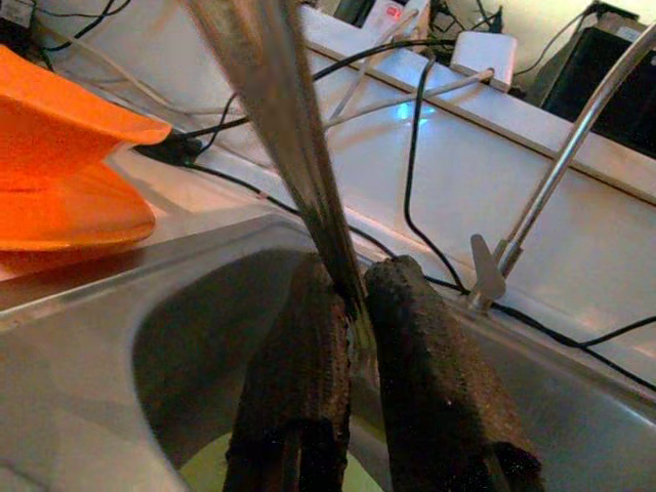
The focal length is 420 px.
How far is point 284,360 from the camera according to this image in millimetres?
63

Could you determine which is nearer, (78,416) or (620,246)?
(78,416)

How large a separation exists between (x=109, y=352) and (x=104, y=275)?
0.188 ft

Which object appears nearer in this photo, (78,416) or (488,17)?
(78,416)

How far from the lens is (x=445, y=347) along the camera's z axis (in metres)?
0.065

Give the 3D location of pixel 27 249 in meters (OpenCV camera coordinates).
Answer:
(-0.123, 0.003, 0.167)

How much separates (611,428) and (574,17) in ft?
2.001

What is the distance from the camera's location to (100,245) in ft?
0.628

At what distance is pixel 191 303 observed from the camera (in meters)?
0.258

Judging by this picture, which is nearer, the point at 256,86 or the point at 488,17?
the point at 256,86

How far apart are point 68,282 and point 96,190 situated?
0.360 feet

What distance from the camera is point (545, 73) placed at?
2.069 ft

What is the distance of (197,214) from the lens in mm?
375

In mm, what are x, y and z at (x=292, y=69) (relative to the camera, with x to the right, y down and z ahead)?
(-5, -25, 59)

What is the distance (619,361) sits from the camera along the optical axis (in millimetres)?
507

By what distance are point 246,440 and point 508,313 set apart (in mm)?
518

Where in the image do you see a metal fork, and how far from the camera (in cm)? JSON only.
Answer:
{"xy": [278, 92], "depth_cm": 6.0}

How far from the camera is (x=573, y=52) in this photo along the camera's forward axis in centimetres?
54.6
